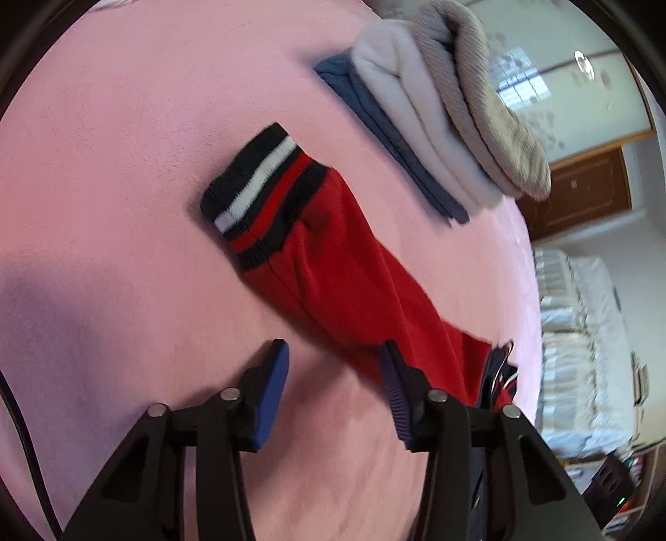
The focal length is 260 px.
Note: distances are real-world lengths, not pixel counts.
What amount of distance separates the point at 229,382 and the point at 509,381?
0.452m

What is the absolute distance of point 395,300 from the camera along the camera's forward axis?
0.129 m

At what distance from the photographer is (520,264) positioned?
2.238 ft

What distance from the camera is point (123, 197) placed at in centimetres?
8.1

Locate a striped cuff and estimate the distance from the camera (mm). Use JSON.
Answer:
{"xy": [258, 187], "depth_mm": 97}

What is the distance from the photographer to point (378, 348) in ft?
0.416

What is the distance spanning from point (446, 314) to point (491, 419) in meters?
0.186

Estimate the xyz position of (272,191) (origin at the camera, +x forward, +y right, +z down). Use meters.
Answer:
(0.100, -0.025, -0.038)

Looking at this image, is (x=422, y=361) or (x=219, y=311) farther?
(x=422, y=361)

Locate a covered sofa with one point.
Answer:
(583, 354)

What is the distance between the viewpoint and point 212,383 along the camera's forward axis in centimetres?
9.1

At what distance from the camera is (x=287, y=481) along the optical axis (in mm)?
97

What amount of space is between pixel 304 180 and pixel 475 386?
0.255 metres

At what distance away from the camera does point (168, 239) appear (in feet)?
0.304

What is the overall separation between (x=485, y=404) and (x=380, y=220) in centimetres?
26.2

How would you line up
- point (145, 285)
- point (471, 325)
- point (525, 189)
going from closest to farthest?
point (145, 285) < point (525, 189) < point (471, 325)

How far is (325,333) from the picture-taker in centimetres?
12.9

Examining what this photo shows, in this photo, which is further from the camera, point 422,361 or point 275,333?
point 422,361

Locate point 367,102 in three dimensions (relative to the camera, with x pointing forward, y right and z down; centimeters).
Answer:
(22.8, 4.0, -19.6)
